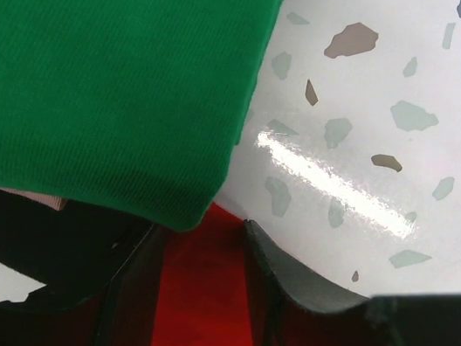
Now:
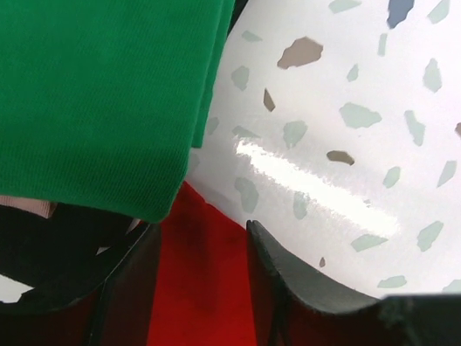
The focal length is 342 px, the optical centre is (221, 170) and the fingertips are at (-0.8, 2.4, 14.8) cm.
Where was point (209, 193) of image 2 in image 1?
[236, 192]
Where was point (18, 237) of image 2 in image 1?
[26, 229]
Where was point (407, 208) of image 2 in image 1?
[458, 224]
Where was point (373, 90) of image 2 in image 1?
[432, 88]
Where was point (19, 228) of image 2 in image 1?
[28, 219]
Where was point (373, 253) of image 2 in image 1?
[413, 272]
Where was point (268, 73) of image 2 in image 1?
[313, 62]
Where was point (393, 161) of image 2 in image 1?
[447, 170]
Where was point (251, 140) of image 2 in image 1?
[288, 136]
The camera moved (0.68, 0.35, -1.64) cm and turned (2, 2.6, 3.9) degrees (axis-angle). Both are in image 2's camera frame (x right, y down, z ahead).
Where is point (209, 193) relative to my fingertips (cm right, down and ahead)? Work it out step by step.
Same point in image 1: (236, 192)
Lens distortion: small, but the shift is too small to rely on once the turn is undone
Estimated depth ≈ 16.7 cm
Right of the camera = (x - centre x) · depth / focal length = (209 - 221) · 16.7 / 342 = -0.6 cm
Down from the camera = (y - centre y) · depth / focal length = (193 - 170) · 16.7 / 342 = 1.1 cm
From the fingertips = (right, down, depth) - fingertips = (-0.6, 1.1, 16.7) - (-0.8, 2.4, 14.8) = (0.2, -1.3, 1.9) cm
Would the fingertips close on that exact spot? no
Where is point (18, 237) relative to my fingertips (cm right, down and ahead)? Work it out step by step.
Same point in image 1: (26, 229)
Lens distortion: small
Without the rotation = (26, 229) rotated by (-2, -2.6, -3.9) degrees = (8, 257)
Shift in y = 257 - 237 = 20 px
Pixels from centre = 257 - 170 = 87 px
Depth = (focal length · move down - pixels from centre · move ahead) / shift = (342 · 0.35 - 87 · (-1.64)) / 20 = (119.7 - (-142.68)) / 20 = 262.38 / 20 = 13.1 cm
Right of the camera = (x - centre x) · depth / focal length = (18 - 221) · 13.1 / 342 = -7.8 cm
Down from the camera = (y - centre y) · depth / focal length = (237 - 170) · 13.1 / 342 = 2.6 cm
From the fingertips = (right, down, depth) - fingertips = (-7.8, 2.6, 13.1) - (-0.8, 2.4, 14.8) = (-7.0, 0.2, -1.7) cm
Would the fingertips close on that exact spot? no
